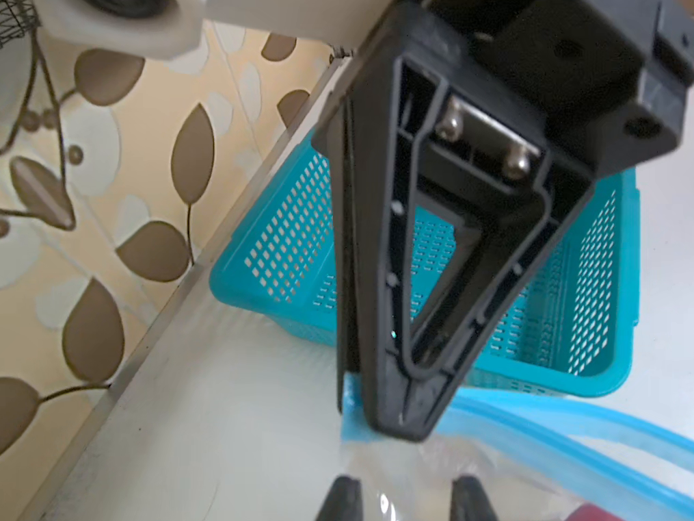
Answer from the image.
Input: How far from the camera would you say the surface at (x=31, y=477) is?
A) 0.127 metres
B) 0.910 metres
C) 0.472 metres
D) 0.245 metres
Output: C)
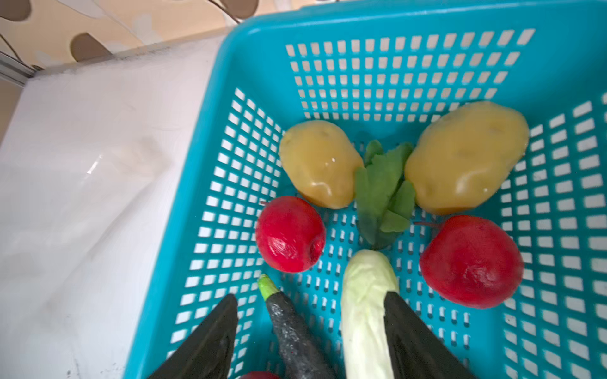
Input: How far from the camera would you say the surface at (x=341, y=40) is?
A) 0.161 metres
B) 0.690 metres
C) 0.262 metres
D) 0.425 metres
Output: A)
